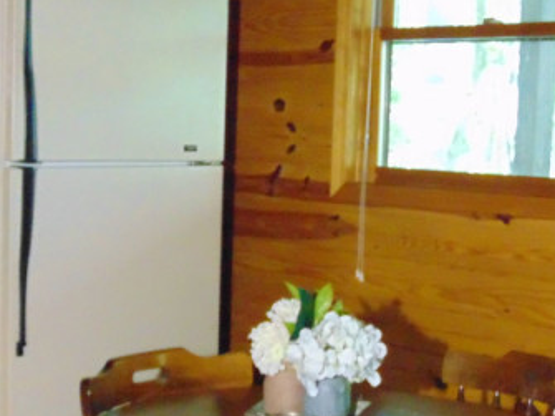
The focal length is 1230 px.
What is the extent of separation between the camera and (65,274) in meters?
3.29

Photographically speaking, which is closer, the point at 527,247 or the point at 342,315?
the point at 342,315

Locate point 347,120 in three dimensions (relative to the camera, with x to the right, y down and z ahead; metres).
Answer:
(0.20, -0.26, 3.61)

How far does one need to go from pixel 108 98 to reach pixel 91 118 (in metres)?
0.08

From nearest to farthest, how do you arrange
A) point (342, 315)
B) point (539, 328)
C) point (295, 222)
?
point (342, 315) < point (539, 328) < point (295, 222)

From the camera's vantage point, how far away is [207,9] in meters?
3.55

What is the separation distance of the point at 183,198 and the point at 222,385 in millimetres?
933

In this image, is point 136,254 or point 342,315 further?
point 136,254

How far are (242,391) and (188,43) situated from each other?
1296 millimetres

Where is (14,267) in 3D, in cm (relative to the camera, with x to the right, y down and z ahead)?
(-68, 15, 318)

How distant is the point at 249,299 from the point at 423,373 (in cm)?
73

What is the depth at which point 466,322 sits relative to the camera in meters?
3.32

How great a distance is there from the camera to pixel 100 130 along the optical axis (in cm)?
333

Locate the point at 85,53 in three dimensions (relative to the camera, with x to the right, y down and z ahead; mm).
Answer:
(-508, -407, 3274)

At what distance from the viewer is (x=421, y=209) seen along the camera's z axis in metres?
3.41

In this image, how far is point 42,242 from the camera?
323cm

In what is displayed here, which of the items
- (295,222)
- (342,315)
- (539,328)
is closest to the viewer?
(342,315)

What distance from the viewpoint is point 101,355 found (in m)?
3.39

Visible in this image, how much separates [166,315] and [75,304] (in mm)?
313

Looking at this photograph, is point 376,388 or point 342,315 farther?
point 376,388

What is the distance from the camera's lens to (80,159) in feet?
10.8

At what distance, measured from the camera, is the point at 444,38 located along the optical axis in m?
3.40

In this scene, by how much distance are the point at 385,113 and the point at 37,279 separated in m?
1.12
